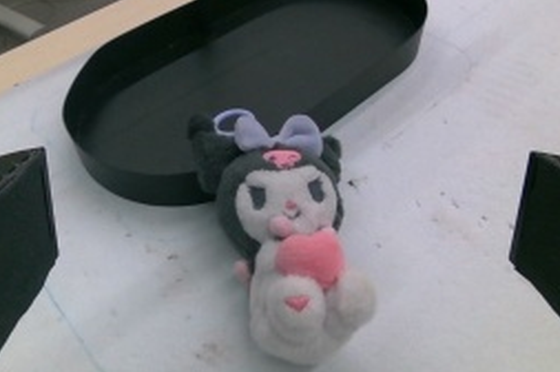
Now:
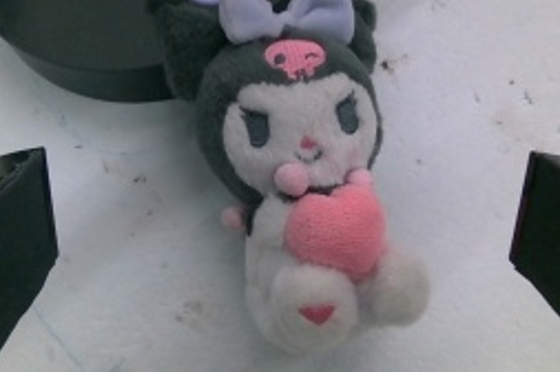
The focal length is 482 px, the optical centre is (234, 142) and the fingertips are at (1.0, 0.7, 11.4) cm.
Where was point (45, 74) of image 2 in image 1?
[109, 186]
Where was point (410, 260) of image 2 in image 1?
[361, 275]
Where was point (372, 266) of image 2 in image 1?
[334, 278]
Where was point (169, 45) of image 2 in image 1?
[201, 155]
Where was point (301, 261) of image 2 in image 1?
[286, 274]
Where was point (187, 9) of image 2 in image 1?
[214, 135]
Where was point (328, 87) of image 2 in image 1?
[302, 172]
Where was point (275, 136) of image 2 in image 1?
[269, 200]
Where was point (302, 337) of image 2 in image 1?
[287, 325]
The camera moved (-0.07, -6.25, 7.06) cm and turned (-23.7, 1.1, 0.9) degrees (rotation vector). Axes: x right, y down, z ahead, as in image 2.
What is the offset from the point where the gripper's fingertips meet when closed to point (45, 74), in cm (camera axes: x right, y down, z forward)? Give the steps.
Same point in image 1: (109, 186)
Lens distortion: small
Without the rotation = (109, 186) rotated by (23.7, -1.1, -0.9) degrees = (92, -17)
Disparity in y = -17 - 74 = -91 px
Pixels from centre = -17 - 142 = -159 px
Depth = (focal length * move down - pixels from centre * move ahead) / disparity = (482 * (-6.25) - (-159) * 7.06) / (-91) = (-3012.5 - (-1122.54)) / (-91) = -1889.96 / (-91) = 20.8 cm
Right of the camera = (x - centre x) * depth / focal length = (45 - 234) * 20.8 / 482 = -8.2 cm
Down from the camera = (y - centre y) * depth / focal length = (74 - 142) * 20.8 / 482 = -2.9 cm
Offset = (right, down, depth) - fingertips = (-8.2, -2.9, 20.8) - (1.0, 0.7, 11.4) = (-9.2, -3.6, 9.4) cm
If I closed now, would that point be between the fingertips? no
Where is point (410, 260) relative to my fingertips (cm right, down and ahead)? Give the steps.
Same point in image 1: (361, 275)
Lens distortion: small
Without the rotation = (361, 275) rotated by (23.7, -1.1, -0.9) degrees = (348, 70)
Disparity in y = 70 - 260 = -190 px
Pixels from centre = 70 - 142 = -72 px
Depth = (focal length * move down - pixels from centre * move ahead) / disparity = (482 * (-6.25) - (-72) * 7.06) / (-190) = (-3012.5 - (-508.32)) / (-190) = -2504.18 / (-190) = 13.2 cm
Right of the camera = (x - centre x) * depth / focal length = (410 - 234) * 13.2 / 482 = 4.8 cm
Down from the camera = (y - centre y) * depth / focal length = (260 - 142) * 13.2 / 482 = 3.2 cm
Offset = (right, down, depth) - fingertips = (4.8, 3.2, 13.2) - (1.0, 0.7, 11.4) = (3.8, 2.5, 1.8) cm
If I closed now, would that point be between the fingertips? no
